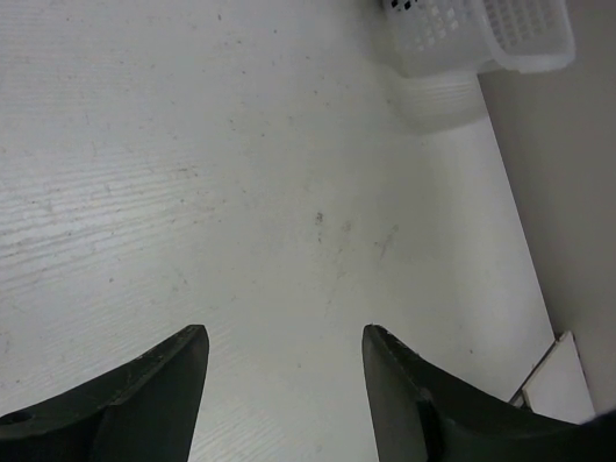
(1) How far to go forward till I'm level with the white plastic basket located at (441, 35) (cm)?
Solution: 36.5 cm
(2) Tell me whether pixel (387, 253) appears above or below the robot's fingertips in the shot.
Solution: above
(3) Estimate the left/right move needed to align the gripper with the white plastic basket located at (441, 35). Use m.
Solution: right by 0.139 m
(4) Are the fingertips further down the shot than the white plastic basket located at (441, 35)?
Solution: yes
